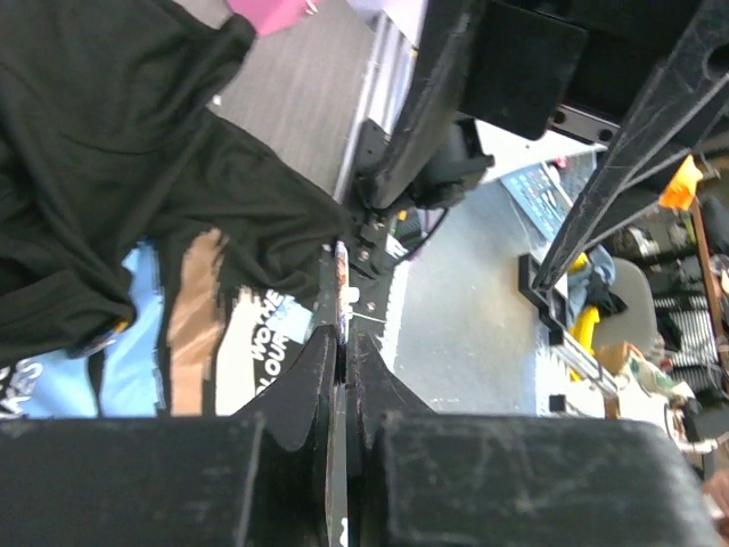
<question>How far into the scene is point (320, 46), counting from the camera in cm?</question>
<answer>57.9 centimeters</answer>
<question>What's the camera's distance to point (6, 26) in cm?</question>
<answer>29.8 centimeters</answer>
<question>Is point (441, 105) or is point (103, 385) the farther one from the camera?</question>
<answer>point (103, 385)</answer>
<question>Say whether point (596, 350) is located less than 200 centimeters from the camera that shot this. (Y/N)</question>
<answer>Y</answer>
